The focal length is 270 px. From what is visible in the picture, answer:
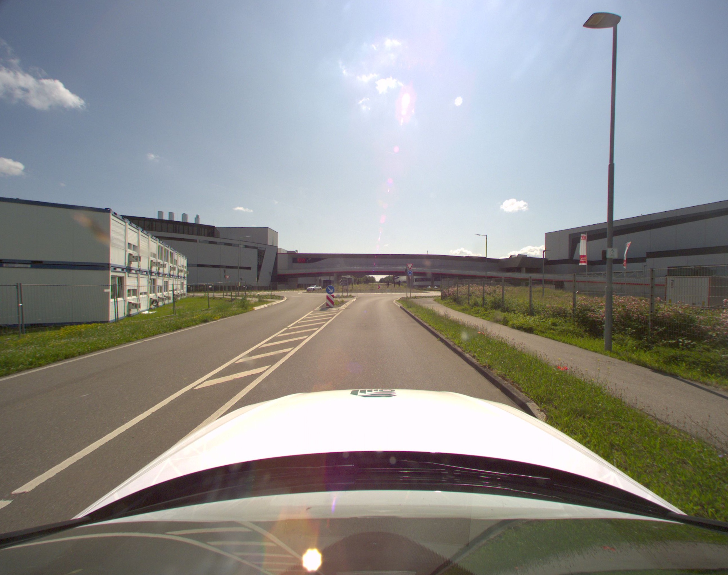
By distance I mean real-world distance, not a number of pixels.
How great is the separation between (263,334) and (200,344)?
1809 millimetres

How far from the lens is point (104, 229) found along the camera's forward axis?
13.3 m

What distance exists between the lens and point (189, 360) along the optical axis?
227 inches

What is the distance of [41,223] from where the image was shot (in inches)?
485

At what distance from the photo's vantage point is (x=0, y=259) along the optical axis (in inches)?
463

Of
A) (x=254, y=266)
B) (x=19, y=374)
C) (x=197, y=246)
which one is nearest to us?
(x=19, y=374)

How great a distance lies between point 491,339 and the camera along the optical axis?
21.4 feet

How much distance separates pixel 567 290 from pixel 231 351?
10.7 metres

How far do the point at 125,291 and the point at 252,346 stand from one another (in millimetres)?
13847

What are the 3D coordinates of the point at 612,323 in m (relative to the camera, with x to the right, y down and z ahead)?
(6.94, 1.06, 7.78)

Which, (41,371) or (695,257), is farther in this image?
(695,257)

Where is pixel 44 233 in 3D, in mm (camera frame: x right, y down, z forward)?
(-14748, -2357, 12391)

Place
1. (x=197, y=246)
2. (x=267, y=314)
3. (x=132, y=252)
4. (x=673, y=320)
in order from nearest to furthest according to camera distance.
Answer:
(x=673, y=320)
(x=267, y=314)
(x=132, y=252)
(x=197, y=246)

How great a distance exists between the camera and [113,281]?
1426 cm

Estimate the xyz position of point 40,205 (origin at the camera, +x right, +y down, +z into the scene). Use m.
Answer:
(-14.83, -3.56, 12.30)

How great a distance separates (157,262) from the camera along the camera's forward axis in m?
20.6

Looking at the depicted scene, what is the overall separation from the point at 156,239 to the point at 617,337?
2820 centimetres

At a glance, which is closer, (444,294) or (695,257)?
(444,294)

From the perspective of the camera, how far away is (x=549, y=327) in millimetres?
9073

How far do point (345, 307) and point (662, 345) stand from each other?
1501 cm

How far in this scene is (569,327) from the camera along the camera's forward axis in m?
8.49

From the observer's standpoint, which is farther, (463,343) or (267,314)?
(267,314)

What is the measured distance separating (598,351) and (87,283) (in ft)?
66.2
